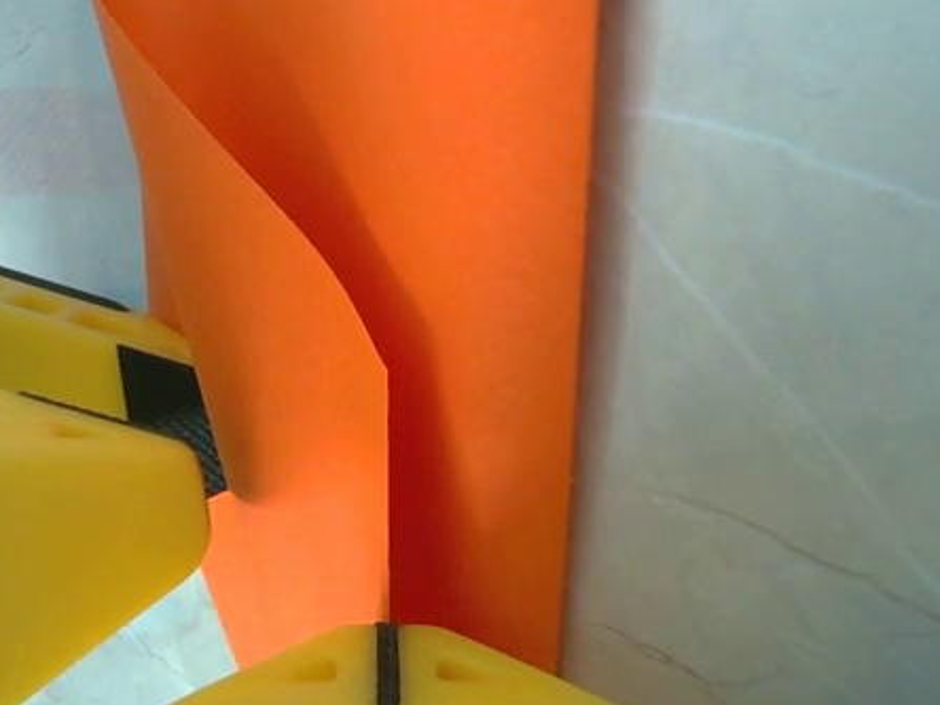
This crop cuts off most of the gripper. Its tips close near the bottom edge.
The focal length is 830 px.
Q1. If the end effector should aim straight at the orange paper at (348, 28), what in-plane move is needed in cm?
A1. 0 centimetres to the left, 6 centimetres up.

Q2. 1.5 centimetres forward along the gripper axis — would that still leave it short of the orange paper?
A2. Yes.

